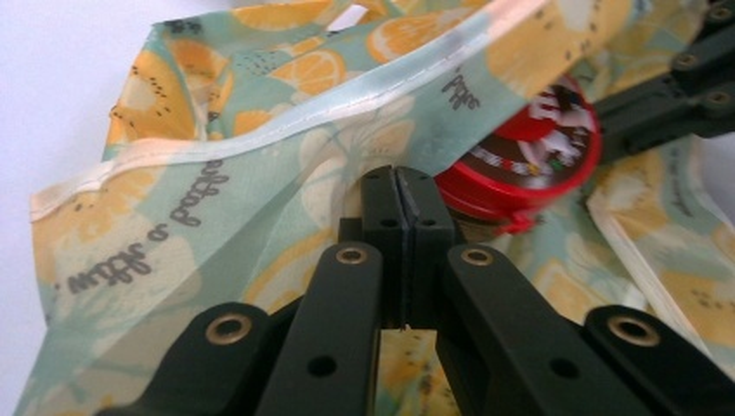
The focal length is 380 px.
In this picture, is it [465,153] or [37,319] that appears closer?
[465,153]

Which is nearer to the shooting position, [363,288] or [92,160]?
[363,288]

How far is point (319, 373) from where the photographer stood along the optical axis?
5.3cm

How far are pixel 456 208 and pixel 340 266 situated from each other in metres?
0.040

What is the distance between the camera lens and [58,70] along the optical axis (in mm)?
165

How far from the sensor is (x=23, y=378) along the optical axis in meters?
0.117

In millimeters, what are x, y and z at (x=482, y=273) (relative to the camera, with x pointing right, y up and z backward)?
(22, -13, -71)

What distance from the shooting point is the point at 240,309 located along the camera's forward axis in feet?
0.214

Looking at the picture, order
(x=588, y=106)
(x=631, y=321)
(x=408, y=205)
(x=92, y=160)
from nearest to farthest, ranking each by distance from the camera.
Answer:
(x=631, y=321), (x=408, y=205), (x=588, y=106), (x=92, y=160)

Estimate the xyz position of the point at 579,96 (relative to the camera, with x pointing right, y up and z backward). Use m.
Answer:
(0.069, 0.036, -0.120)

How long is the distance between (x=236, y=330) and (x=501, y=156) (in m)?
0.077

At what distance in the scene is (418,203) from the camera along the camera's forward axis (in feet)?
0.288

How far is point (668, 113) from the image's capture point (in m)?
0.133

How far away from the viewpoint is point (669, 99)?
13.5 centimetres

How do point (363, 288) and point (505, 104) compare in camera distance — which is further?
point (505, 104)

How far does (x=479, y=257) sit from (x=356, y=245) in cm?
2.6

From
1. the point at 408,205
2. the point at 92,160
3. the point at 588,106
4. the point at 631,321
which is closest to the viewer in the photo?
the point at 631,321

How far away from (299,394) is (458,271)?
3.8 centimetres

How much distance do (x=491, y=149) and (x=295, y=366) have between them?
0.247ft

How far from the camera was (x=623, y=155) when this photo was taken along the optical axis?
152 mm

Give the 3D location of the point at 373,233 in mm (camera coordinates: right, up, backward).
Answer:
(2, -6, -82)

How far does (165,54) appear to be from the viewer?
14.7 cm

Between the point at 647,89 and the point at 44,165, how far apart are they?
23.5cm
